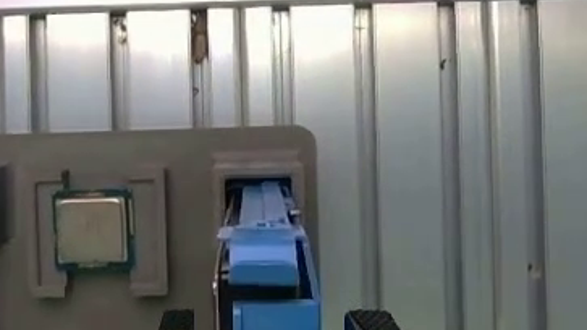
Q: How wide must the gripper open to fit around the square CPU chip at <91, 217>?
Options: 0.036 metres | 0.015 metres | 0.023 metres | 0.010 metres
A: 0.036 metres
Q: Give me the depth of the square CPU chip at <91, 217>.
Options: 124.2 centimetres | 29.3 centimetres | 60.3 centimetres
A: 29.3 centimetres
